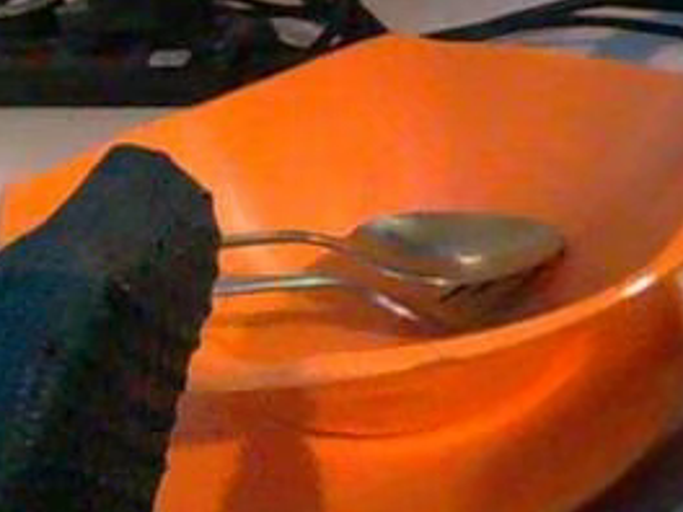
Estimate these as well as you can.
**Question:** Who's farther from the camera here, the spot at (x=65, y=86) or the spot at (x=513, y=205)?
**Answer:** the spot at (x=65, y=86)

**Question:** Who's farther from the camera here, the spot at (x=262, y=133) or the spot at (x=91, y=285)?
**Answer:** the spot at (x=262, y=133)

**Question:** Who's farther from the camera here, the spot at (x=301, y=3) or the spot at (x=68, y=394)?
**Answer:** the spot at (x=301, y=3)

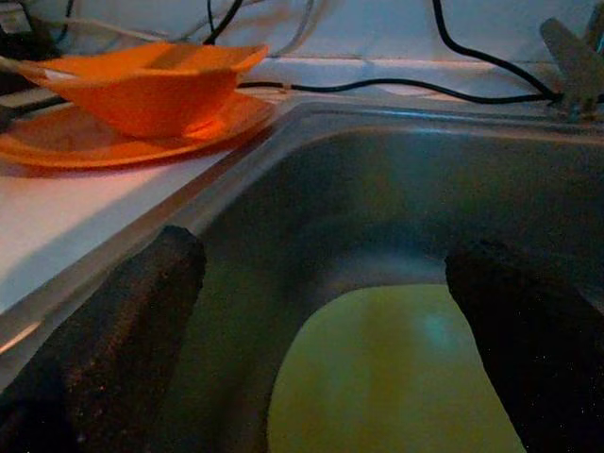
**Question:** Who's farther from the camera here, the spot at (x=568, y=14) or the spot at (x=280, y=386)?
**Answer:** the spot at (x=568, y=14)

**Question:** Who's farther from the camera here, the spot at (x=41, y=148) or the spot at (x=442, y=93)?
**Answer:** the spot at (x=442, y=93)

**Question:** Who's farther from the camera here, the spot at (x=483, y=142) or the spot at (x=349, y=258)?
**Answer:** the spot at (x=349, y=258)

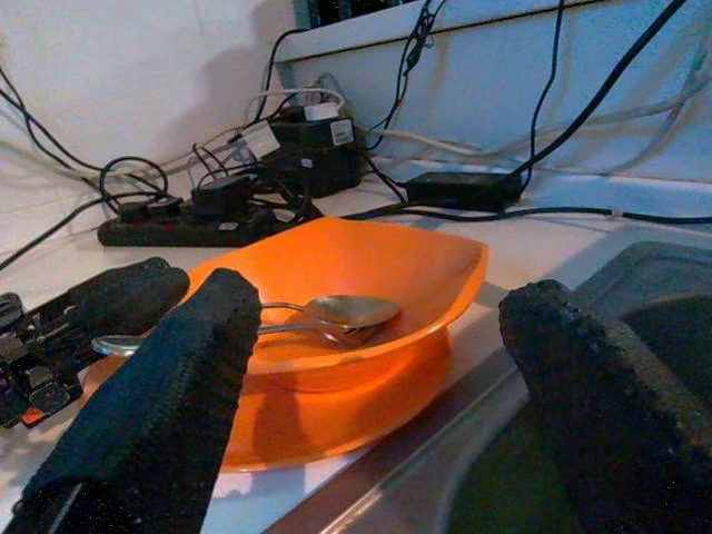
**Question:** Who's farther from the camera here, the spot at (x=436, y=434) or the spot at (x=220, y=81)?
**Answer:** the spot at (x=220, y=81)

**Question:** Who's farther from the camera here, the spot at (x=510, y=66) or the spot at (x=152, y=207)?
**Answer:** the spot at (x=152, y=207)

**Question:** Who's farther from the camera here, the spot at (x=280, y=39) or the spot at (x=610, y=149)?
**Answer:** the spot at (x=280, y=39)

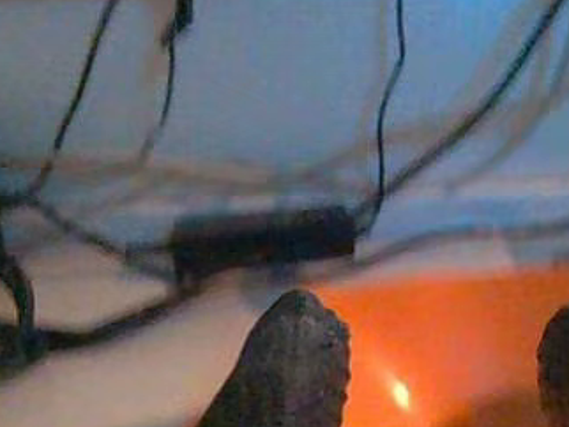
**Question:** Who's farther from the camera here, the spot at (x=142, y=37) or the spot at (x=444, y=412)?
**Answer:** the spot at (x=142, y=37)

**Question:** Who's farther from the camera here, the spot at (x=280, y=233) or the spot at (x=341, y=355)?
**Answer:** the spot at (x=280, y=233)

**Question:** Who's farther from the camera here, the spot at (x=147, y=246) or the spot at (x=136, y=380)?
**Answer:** the spot at (x=147, y=246)

